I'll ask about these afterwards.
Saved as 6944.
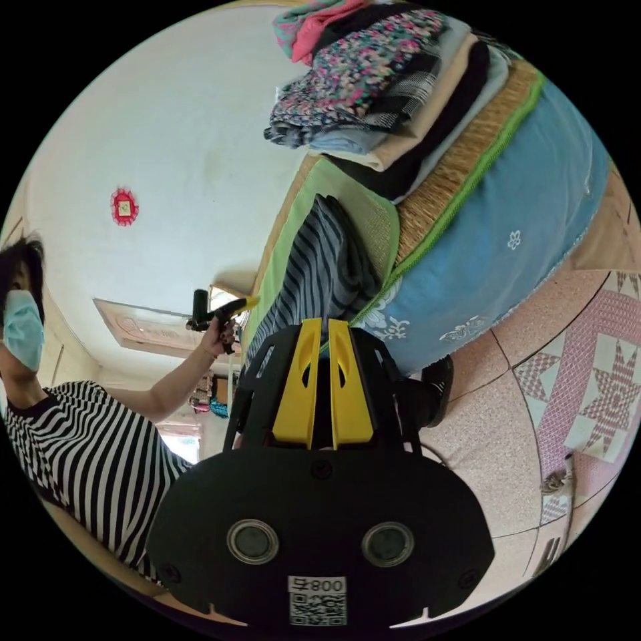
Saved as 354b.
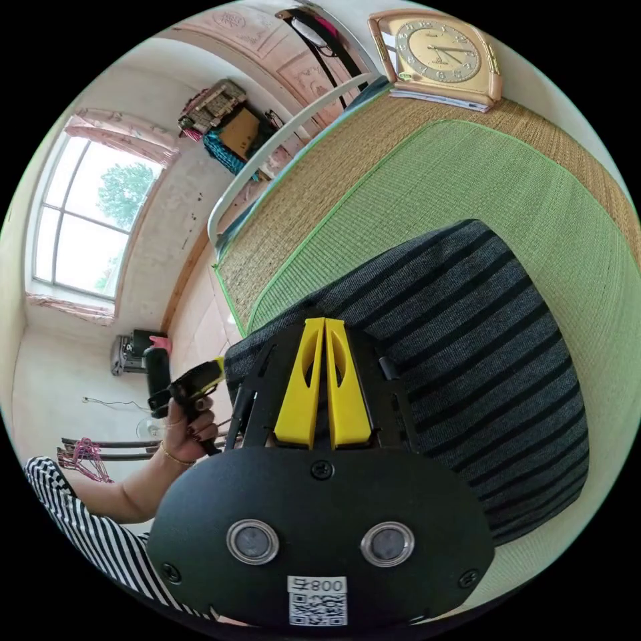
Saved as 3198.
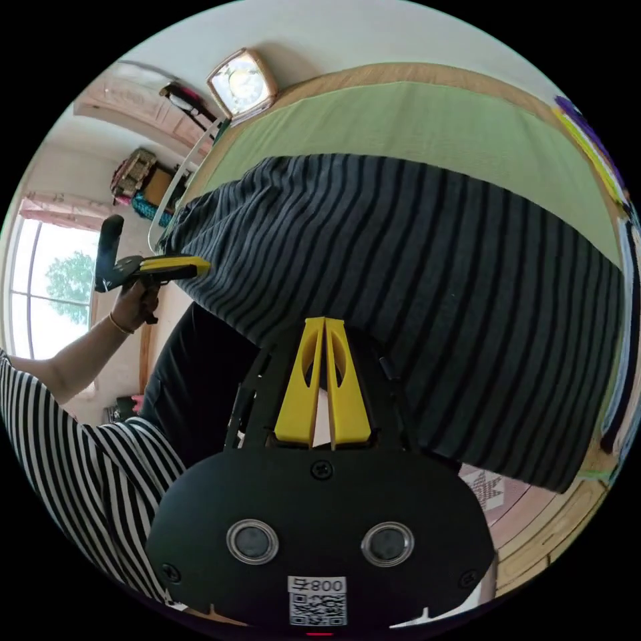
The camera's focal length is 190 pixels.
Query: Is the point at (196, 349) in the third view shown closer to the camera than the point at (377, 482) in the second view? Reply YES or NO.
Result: NO
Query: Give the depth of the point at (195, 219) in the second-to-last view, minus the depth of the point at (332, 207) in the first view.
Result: 1737 mm
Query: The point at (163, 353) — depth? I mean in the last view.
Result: about 389 mm
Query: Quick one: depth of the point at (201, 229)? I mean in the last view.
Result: about 433 mm
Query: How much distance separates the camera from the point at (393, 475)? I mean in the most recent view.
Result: about 43 mm
